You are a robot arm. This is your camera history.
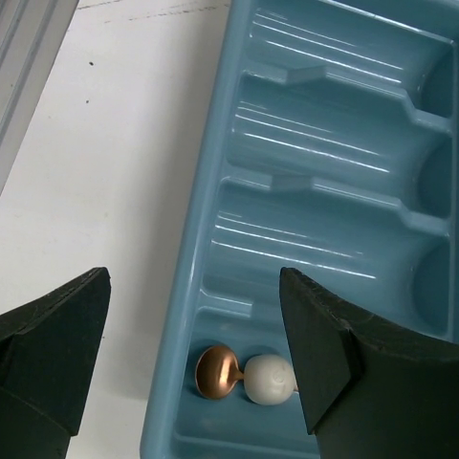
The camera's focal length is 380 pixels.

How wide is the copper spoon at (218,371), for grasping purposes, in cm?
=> 4.6 cm
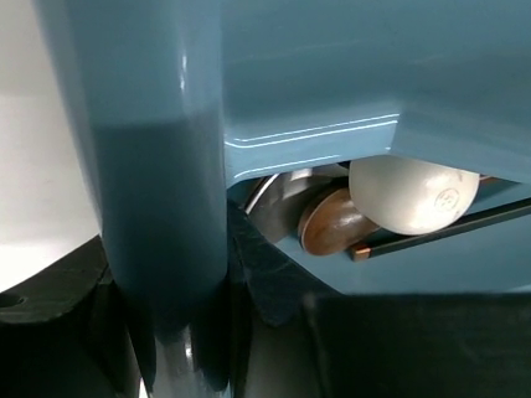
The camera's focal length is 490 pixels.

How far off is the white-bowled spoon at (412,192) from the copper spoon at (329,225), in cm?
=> 3.4 cm
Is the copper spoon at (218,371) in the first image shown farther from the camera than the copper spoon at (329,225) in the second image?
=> Yes
